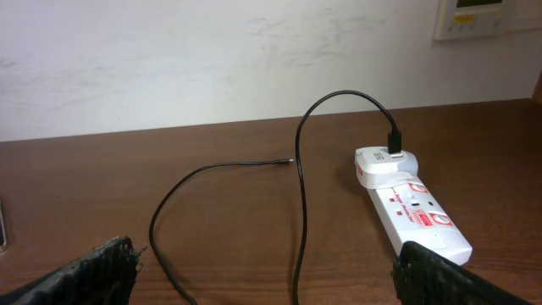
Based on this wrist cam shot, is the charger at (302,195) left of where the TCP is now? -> No
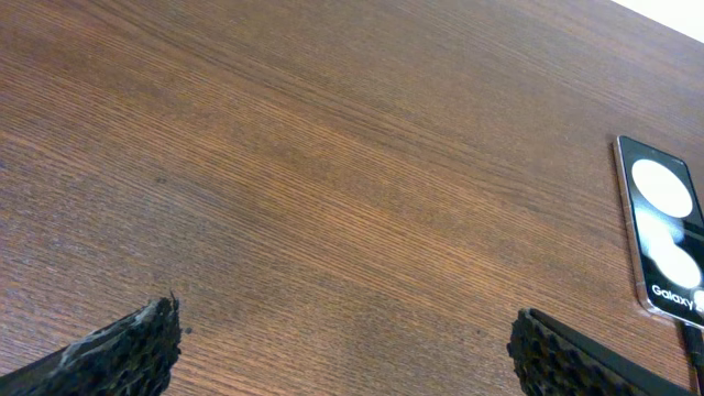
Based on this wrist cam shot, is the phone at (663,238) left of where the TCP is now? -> No
